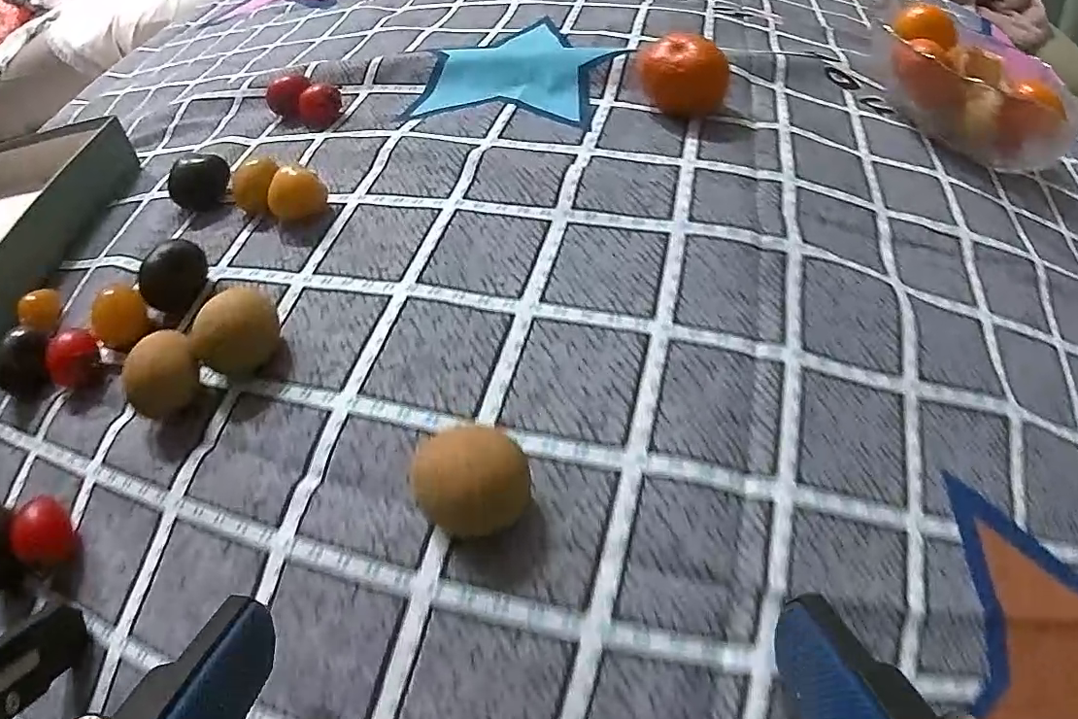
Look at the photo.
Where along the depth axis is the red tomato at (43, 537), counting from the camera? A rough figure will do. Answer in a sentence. Seen from the camera, the red tomato at (43, 537) lies at a depth of 13 centimeters.
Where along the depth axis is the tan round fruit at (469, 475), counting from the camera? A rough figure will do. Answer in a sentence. Seen from the camera, the tan round fruit at (469, 475) lies at a depth of 13 centimeters.
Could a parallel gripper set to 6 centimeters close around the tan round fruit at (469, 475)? Yes.
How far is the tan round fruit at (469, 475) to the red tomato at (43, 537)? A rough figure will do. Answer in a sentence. Going straight from the tan round fruit at (469, 475) to the red tomato at (43, 537) covers 13 centimeters.
